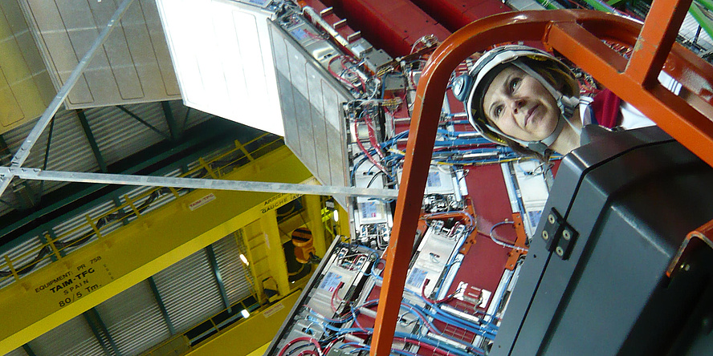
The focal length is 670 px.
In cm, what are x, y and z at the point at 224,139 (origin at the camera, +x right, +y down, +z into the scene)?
(-288, -85, 1459)

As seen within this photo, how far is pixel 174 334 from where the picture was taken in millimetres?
16609

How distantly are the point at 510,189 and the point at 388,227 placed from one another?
48.1 inches

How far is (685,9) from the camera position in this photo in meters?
1.93

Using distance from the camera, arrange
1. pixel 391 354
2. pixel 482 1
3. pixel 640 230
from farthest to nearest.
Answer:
pixel 482 1, pixel 391 354, pixel 640 230

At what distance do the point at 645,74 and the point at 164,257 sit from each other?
11403 mm

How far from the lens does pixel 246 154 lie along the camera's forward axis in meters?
13.9

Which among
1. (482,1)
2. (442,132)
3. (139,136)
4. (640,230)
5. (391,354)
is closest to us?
(640,230)

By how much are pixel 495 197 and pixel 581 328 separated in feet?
12.4

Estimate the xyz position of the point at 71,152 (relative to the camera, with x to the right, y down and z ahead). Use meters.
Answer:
(-5.72, -0.51, 13.39)

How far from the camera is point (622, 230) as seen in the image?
7.50 ft

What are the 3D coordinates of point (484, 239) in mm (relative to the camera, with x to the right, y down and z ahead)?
(1155, 554, 6027)

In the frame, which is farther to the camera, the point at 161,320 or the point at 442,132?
the point at 161,320

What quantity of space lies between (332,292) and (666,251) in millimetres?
4198

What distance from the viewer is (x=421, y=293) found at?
5.69 m

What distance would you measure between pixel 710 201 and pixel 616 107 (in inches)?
74.8

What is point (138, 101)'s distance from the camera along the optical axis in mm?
10625

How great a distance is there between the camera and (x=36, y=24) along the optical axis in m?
9.59

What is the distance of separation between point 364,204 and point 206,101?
403 centimetres

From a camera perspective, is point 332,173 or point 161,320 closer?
point 332,173

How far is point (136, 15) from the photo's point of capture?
9477 millimetres

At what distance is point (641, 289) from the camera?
88.6 inches

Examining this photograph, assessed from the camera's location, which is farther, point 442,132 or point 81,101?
point 81,101
